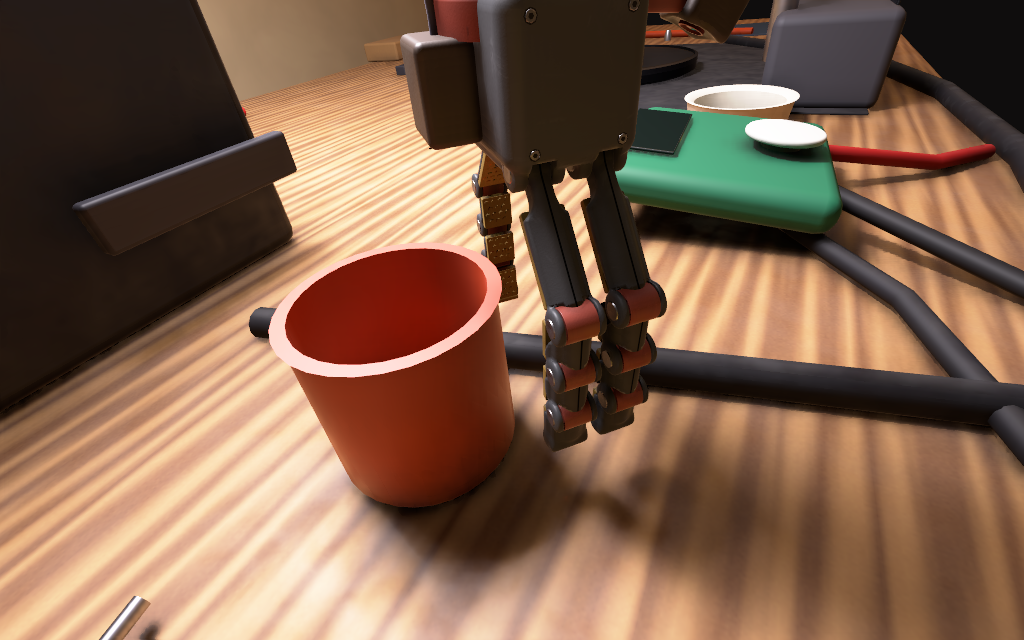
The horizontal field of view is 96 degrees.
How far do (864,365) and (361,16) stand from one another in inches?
104.75

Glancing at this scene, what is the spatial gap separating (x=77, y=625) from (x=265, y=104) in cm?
133.8

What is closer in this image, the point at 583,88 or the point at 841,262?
the point at 583,88

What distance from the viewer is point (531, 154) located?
0.16 meters

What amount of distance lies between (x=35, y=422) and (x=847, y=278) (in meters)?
0.61

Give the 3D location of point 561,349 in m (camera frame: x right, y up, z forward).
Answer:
(0.019, -0.011, 0.178)

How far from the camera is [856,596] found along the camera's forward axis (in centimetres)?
19.0

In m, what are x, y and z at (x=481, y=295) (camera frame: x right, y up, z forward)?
(-0.017, 0.013, 0.251)

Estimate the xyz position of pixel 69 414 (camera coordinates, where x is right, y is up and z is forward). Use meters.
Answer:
(-0.314, -0.067, 0.327)

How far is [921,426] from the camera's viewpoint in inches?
9.88

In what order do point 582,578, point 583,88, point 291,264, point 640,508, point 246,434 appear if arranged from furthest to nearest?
point 291,264 > point 246,434 > point 640,508 > point 582,578 > point 583,88

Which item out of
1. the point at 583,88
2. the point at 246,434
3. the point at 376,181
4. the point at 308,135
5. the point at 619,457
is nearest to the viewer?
the point at 583,88

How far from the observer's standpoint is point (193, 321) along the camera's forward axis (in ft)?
1.34

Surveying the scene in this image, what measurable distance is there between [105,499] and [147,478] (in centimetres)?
2.1

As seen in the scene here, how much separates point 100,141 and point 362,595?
1.252 ft

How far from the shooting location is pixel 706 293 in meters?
0.37

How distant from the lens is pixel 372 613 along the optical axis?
8.00 inches

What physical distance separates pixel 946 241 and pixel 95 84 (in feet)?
2.09

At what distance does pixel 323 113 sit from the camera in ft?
3.51

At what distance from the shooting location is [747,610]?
19.0 cm

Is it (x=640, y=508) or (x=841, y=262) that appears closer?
(x=640, y=508)

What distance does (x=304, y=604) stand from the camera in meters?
0.21

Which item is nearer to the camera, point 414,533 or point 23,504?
point 414,533
